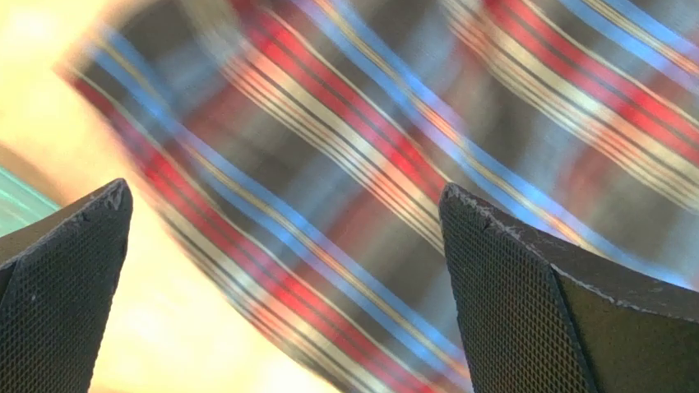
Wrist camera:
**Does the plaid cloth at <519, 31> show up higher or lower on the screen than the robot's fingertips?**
higher

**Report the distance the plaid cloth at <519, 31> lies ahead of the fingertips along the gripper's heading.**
17.3 cm

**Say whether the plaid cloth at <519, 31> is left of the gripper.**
no

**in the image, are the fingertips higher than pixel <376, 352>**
yes

